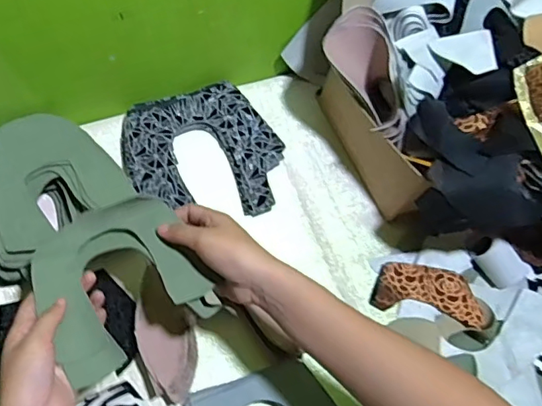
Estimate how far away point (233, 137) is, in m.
0.642
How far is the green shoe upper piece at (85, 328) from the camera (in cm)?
46.6
